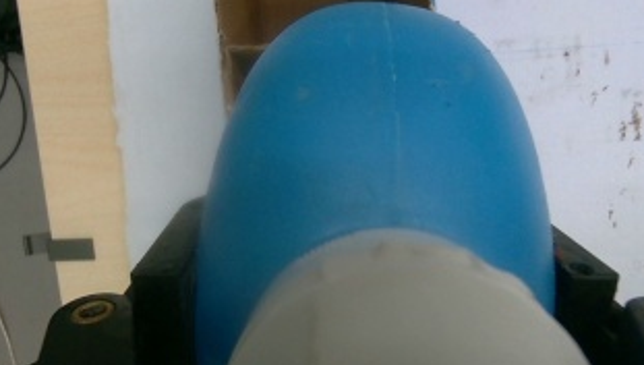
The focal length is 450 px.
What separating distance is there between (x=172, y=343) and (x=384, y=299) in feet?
0.15

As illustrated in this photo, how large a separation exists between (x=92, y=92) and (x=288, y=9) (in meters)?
0.18

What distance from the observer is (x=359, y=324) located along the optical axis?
60 mm

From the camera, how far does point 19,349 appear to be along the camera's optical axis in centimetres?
109.5

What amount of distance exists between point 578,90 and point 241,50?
0.963 feet

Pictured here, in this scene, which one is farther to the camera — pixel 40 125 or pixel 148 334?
pixel 40 125

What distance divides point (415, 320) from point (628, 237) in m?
0.41

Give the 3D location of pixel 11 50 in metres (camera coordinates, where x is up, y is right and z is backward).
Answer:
(0.298, -0.705, -0.997)

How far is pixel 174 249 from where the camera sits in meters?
0.09

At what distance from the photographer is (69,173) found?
1.295 feet

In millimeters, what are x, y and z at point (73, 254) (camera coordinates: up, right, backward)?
(-66, -229, -404)

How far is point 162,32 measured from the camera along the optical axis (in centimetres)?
37.1

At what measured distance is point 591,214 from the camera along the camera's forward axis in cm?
38.2

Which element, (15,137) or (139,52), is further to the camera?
(15,137)

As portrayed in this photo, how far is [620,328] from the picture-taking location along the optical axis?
8.1cm

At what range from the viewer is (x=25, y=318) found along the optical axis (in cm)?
108.3

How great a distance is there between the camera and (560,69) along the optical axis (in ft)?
1.21

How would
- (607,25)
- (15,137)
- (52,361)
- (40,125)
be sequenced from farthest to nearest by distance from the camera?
(15,137) → (40,125) → (607,25) → (52,361)

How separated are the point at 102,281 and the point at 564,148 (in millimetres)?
420

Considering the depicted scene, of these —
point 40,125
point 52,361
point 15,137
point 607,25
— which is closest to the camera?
point 52,361

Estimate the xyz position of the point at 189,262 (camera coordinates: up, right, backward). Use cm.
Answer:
(-1.6, -2.7, -8.9)

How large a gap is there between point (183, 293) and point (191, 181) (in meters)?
0.32

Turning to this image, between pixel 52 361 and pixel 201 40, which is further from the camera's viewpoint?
pixel 201 40
